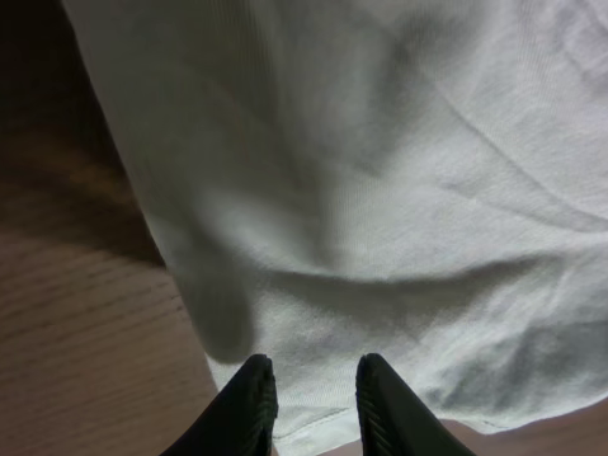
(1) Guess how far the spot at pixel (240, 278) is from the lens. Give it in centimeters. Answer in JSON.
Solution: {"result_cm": 10.1}
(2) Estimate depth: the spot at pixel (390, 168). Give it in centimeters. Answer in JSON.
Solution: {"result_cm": 9.2}
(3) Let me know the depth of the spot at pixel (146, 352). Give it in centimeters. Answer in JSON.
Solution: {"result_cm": 11.1}
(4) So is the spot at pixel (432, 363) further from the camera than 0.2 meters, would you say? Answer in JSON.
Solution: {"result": false}
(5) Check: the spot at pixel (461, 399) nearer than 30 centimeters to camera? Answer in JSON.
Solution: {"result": true}
